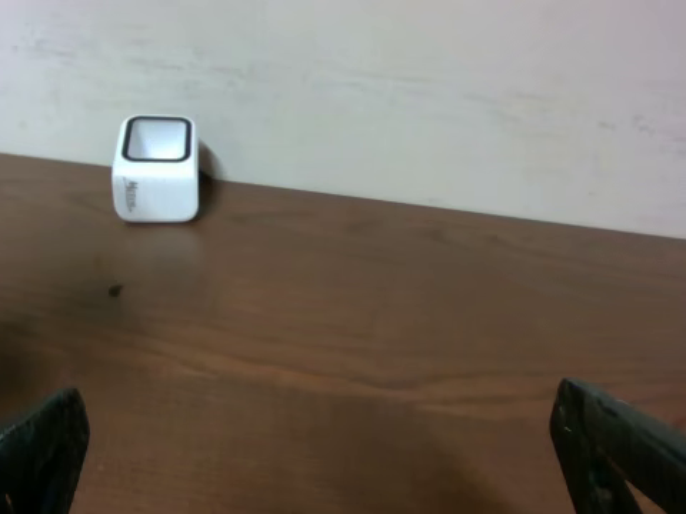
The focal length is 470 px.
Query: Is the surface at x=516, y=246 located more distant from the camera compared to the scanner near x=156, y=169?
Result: Yep
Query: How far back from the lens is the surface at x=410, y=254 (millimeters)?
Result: Close to 503 mm.
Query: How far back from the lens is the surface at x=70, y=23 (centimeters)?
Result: Maybe 51.5 cm.
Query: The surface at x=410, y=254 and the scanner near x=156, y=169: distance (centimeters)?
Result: Approximately 27.9 cm.
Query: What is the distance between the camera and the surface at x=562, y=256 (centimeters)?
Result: Somewhere near 54.1 cm.
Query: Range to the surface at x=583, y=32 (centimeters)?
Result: Somewhere near 48.5 cm.
